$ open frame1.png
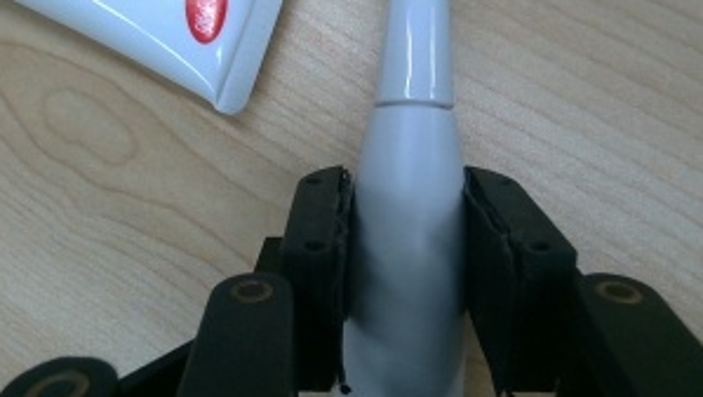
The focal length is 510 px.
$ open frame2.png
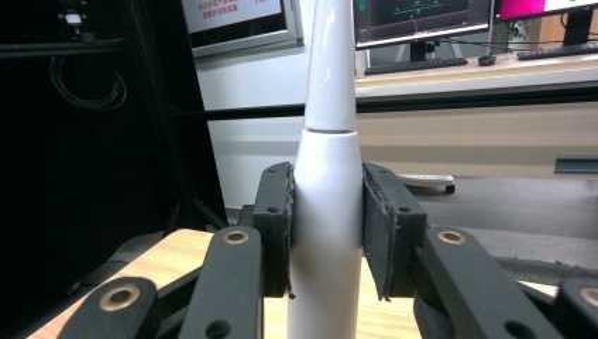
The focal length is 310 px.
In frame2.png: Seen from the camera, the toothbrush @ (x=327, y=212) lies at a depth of 9 centimeters.
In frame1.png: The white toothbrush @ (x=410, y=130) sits 8 centimeters from the camera.
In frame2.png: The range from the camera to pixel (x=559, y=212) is 140 centimeters.
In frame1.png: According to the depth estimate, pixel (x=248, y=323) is 6 centimeters from the camera.
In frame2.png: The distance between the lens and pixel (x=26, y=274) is 107 centimeters.
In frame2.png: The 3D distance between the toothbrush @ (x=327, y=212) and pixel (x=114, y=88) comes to 147 centimeters.
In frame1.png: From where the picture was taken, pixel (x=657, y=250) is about 11 centimeters away.
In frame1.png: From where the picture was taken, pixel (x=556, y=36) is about 11 centimeters away.
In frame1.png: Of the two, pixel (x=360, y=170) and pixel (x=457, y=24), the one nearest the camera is pixel (x=360, y=170).
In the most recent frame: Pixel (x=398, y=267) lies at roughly 8 centimeters from the camera.
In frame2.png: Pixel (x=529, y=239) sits 127 centimeters from the camera.
